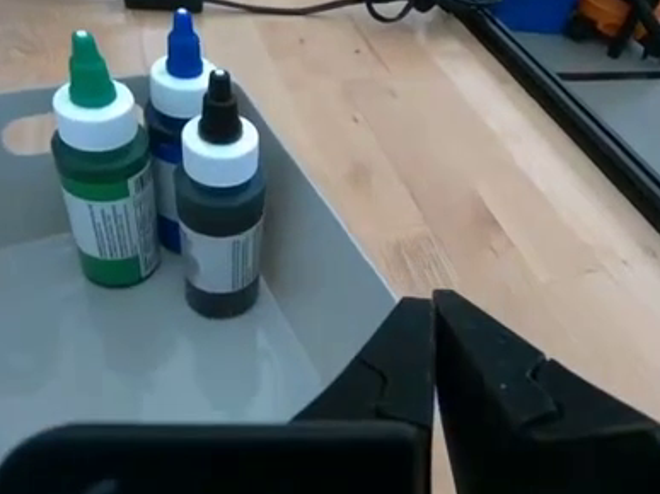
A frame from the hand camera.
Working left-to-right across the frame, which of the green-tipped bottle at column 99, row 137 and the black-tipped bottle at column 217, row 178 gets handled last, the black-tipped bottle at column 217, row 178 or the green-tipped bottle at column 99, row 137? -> the black-tipped bottle
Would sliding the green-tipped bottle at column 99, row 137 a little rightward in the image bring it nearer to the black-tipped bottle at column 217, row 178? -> yes
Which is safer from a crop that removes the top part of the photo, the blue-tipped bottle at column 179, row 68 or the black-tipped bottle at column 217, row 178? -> the black-tipped bottle
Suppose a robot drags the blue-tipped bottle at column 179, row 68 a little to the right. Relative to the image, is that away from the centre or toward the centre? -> toward the centre
